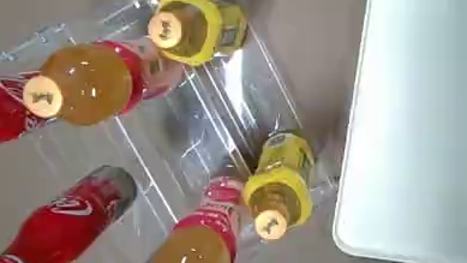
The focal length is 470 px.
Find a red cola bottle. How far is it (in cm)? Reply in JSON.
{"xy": [59, 231], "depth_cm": 36.4}
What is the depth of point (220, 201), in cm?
48.5
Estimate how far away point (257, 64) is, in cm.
59.2
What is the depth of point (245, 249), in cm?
65.5
